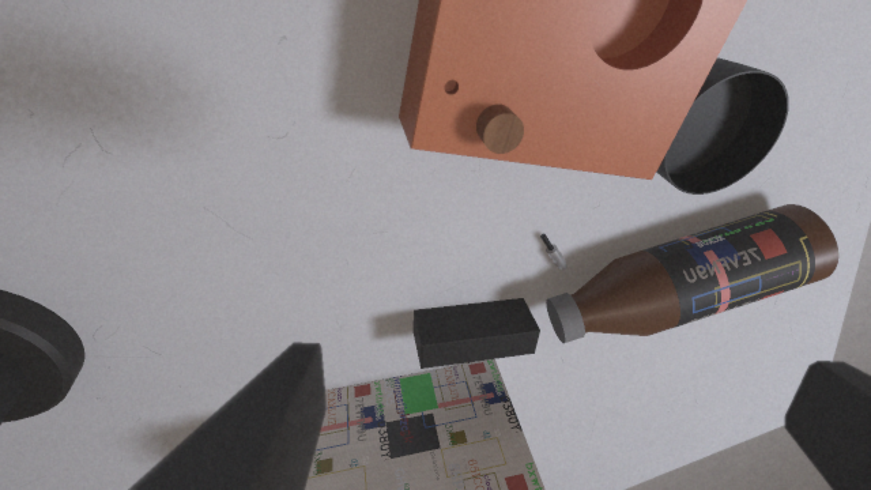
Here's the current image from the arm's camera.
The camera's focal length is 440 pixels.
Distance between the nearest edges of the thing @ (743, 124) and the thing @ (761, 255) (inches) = 1.6 in
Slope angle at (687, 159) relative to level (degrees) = 0 deg
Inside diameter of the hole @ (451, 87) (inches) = 0.2 in
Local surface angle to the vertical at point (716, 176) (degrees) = 1 deg
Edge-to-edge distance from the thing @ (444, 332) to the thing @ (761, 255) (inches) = 0.5 in
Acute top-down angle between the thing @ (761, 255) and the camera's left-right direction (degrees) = 14 deg
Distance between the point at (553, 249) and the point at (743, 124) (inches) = 5.0 in
